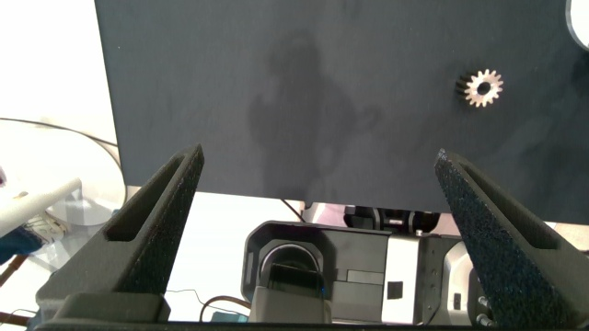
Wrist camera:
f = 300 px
How far is pixel (483,53) from where the picture was taken? (Unit: centimetres) Answer in JSON. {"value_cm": 34.6}
I'd like to know how much farther pixel (424,310) is than pixel (134,292) from where the camera is. (Unit: centimetres) Answer in JSON. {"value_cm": 44.3}
Along the optical axis, what's the offset from pixel (329,316) to pixel (343,197)? (Unit: centimetres) Answer in JSON. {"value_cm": 8.3}
